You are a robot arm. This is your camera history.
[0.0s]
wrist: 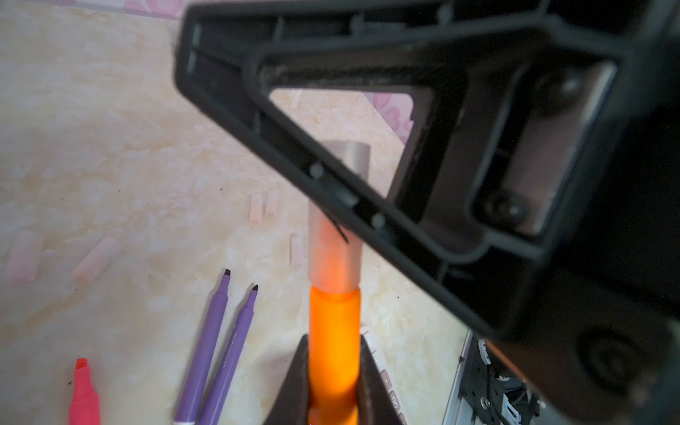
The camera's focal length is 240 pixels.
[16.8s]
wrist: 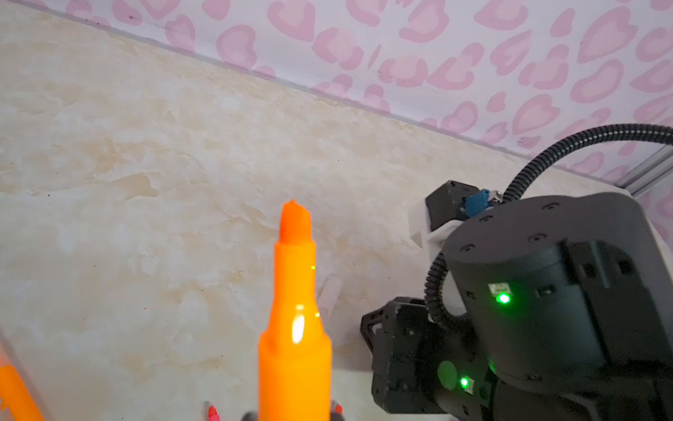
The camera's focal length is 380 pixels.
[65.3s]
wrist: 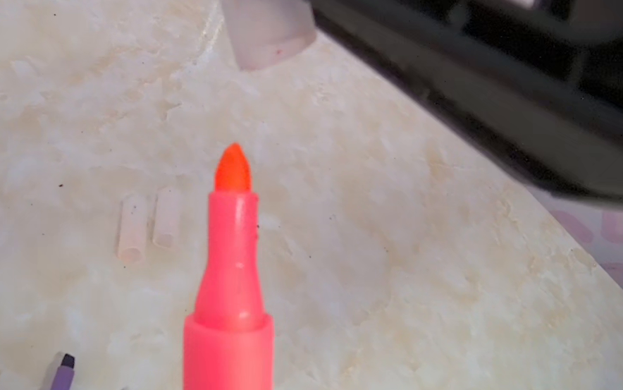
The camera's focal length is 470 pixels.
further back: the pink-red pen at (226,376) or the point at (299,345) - The point at (299,345).
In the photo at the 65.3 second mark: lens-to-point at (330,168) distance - 419 mm.
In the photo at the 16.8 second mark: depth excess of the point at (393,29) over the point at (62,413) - 322 mm.
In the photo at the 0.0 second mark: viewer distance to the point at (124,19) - 353 mm.
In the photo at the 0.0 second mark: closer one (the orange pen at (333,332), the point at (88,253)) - The orange pen at (333,332).
